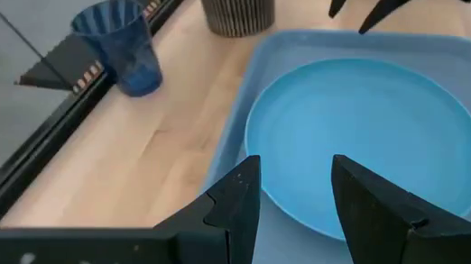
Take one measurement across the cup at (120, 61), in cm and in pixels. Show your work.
True size ≈ 12.8 cm
Edges: (101, 2), (132, 95)
Size in the image = sqrt((132 - 101)^2 + (95 - 2)^2) = 98 px
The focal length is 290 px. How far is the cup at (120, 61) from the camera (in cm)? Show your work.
Depth = focal length * true size / size in the image = 290 * 12.8 / 98 = 37.9 cm
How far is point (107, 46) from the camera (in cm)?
34.9
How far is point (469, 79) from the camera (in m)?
0.403
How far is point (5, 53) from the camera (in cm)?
200.7
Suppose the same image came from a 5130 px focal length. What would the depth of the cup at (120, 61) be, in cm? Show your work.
Depth = focal length * true size / size in the image = 5130 * 12.8 / 98 = 670.0 cm
